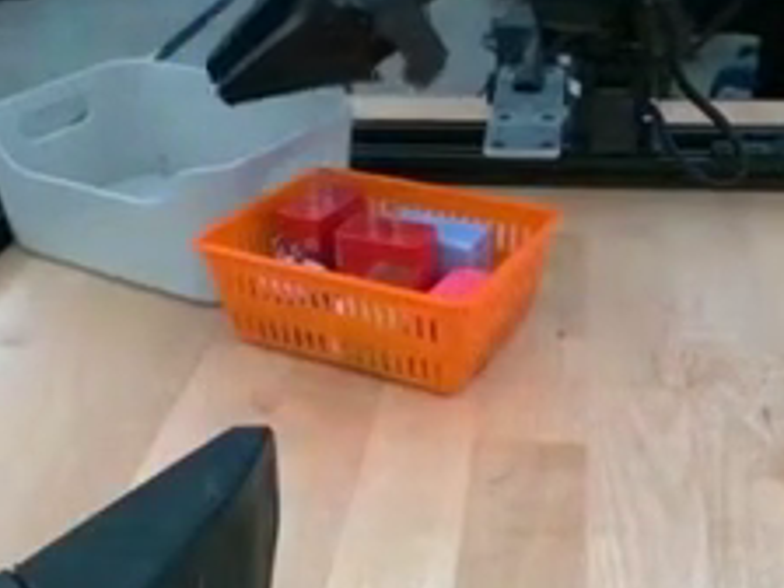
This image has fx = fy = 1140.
Panning which way, right or left, would be a mistake if you want the white bin at 131,159 centred in the shot? right
Is it false that the white bin at 131,159 sits right of the photo's centre? yes
